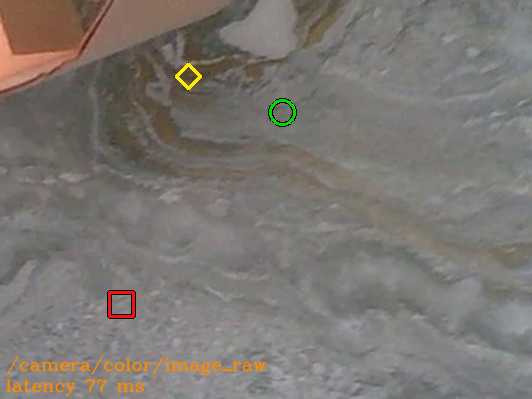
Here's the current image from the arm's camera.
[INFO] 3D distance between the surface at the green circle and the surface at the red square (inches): 3
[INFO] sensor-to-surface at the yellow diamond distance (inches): 8
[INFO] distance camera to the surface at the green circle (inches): 8
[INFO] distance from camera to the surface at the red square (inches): 9
